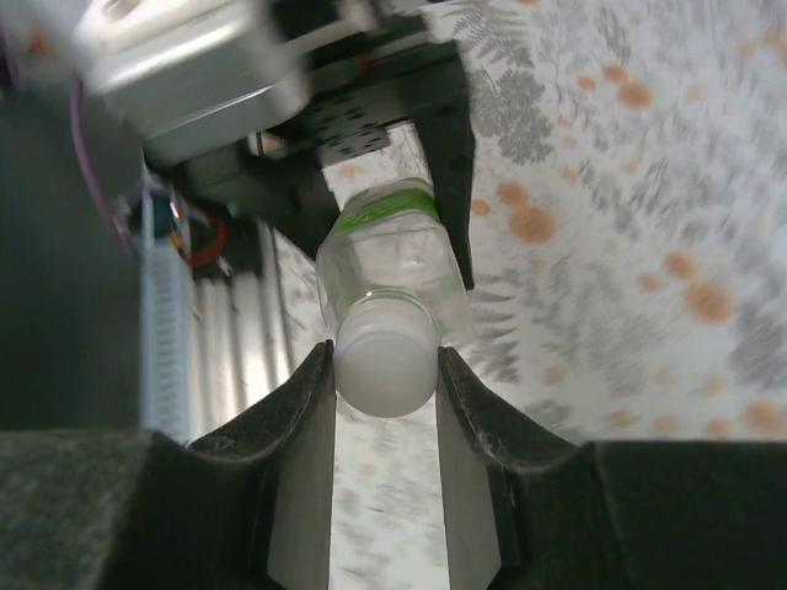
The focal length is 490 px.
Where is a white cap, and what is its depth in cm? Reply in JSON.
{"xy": [386, 338], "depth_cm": 14.0}
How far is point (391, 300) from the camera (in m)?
0.15
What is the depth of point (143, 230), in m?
0.51
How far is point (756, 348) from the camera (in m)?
0.42
